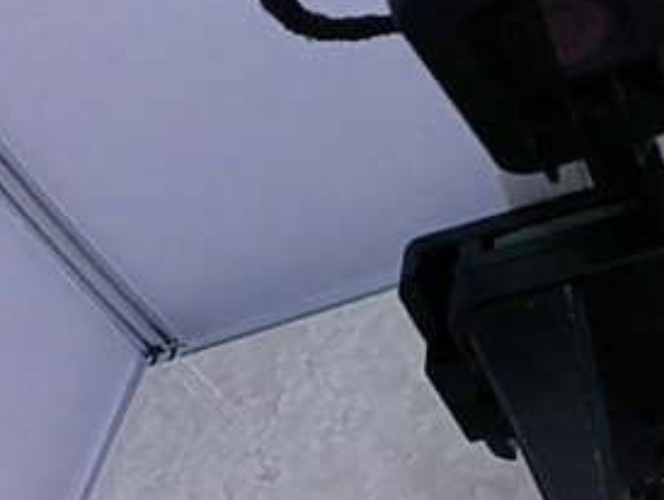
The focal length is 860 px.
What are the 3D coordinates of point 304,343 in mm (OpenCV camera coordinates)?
(-25, 83, 763)

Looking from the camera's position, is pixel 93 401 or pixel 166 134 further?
pixel 93 401

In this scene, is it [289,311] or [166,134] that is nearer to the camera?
[166,134]

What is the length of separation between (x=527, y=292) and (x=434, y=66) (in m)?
0.053

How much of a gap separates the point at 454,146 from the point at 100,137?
0.343 metres

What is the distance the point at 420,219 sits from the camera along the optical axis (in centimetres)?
79.5

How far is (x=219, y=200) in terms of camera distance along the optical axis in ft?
2.733

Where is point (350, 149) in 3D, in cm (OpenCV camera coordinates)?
(1.6, -8.9, 75.9)

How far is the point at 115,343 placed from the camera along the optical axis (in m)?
0.934

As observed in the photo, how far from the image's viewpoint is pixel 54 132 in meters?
0.823

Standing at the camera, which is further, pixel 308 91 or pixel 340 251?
pixel 340 251

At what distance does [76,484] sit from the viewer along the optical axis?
82.9 centimetres

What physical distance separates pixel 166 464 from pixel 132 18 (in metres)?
0.392

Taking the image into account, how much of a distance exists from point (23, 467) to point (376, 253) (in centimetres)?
40.7

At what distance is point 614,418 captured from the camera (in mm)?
133

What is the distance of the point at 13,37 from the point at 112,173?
16.9 cm

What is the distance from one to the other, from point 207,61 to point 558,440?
0.648 metres

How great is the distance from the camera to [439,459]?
564 mm

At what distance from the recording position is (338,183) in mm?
789

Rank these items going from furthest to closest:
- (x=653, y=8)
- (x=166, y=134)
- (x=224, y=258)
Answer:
(x=224, y=258) > (x=166, y=134) > (x=653, y=8)

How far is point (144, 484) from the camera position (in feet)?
2.454

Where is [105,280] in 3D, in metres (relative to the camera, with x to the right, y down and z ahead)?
(-0.251, 0.033, 0.928)

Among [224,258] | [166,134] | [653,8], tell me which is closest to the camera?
[653,8]
